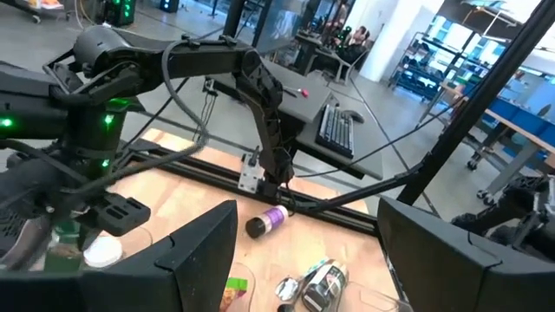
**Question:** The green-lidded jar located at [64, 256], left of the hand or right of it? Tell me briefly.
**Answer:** I'd say left.

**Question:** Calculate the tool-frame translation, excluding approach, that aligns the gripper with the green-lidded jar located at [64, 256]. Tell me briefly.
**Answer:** Shift 294 mm left and 190 mm down.

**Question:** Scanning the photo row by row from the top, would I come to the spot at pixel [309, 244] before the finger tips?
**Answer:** No.

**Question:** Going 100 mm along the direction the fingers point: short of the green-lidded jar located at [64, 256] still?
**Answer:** Yes.

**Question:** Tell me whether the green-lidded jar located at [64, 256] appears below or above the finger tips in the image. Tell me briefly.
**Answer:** The green-lidded jar located at [64, 256] appears below the finger tips in the image.

